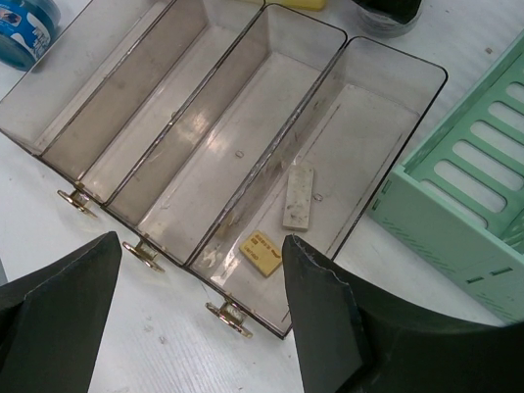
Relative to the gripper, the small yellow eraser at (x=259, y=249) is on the right.
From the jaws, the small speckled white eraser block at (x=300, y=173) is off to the right as seen in the photo.
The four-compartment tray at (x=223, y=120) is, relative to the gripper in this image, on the right.
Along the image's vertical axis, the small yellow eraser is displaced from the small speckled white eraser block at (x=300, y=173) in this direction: down.
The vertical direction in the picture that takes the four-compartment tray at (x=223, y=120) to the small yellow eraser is down.
